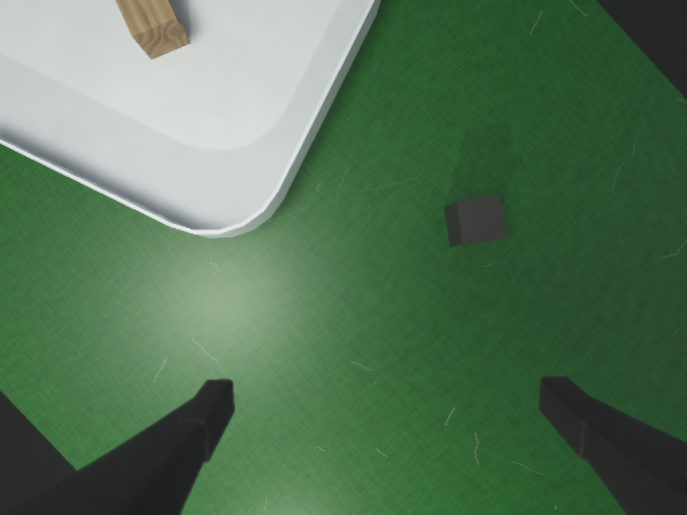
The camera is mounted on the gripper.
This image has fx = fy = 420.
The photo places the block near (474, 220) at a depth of 28.8 cm.
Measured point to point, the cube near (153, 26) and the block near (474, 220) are 25.0 cm apart.
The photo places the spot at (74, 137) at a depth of 30.4 cm.
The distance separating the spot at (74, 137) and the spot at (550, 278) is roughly 36.7 cm.
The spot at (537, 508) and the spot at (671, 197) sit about 25.9 cm from each other.
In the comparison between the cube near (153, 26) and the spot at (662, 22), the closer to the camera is the cube near (153, 26).
